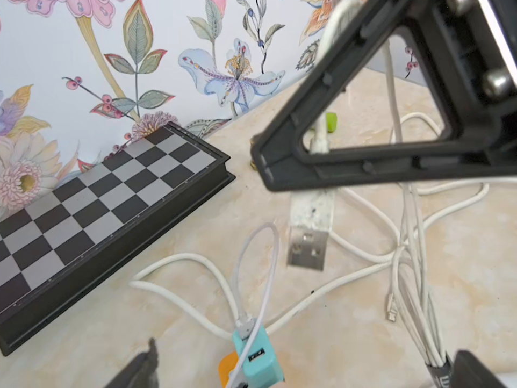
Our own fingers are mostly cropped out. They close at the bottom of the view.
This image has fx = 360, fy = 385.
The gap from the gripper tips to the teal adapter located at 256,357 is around twenty centimetres.
